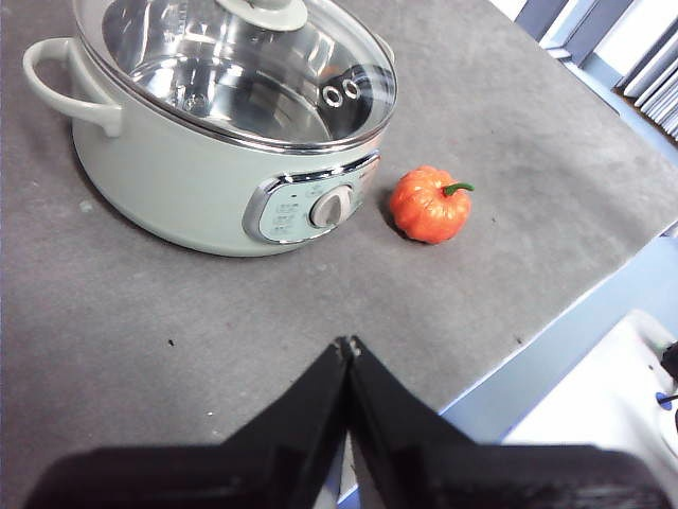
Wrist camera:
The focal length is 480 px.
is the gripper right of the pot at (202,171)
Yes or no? yes
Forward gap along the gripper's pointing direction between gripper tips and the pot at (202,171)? Approximately 19.9 cm.
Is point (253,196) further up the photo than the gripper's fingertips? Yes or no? Yes.
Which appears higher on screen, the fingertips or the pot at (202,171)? The pot at (202,171).
